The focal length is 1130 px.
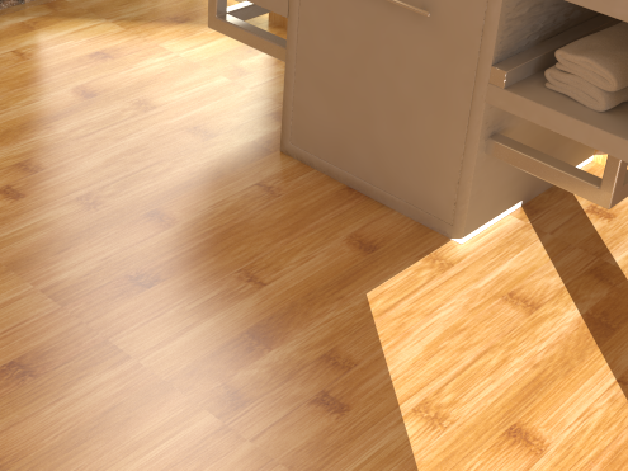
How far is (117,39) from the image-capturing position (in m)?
2.83

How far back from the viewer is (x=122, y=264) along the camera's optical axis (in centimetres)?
202

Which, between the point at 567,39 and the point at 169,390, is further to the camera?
the point at 567,39

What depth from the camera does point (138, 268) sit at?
2016mm

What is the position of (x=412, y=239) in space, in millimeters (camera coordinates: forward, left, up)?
(2158, -190, -7)

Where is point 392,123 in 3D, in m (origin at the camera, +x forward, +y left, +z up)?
(2.16, -0.15, 0.21)

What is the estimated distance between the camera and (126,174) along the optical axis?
2.28 meters

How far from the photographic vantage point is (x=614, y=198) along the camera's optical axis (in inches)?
75.7

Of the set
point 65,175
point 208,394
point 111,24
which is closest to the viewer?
point 208,394

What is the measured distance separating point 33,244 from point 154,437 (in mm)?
554

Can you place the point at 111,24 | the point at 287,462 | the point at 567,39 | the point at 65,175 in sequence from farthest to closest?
the point at 111,24 → the point at 65,175 → the point at 567,39 → the point at 287,462

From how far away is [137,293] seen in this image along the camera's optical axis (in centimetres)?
195

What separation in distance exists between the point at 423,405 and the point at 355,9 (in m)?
0.78

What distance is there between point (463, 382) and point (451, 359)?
58 mm

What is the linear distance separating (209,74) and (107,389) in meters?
1.15

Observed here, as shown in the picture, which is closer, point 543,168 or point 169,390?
point 169,390

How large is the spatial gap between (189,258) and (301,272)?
0.67ft

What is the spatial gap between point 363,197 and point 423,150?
199 mm

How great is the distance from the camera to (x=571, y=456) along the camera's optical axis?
1689mm

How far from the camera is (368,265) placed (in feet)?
6.79

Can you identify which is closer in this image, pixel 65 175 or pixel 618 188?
pixel 618 188

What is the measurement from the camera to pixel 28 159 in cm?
231

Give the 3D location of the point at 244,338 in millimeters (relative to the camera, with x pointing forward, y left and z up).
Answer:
(1871, 115, -170)
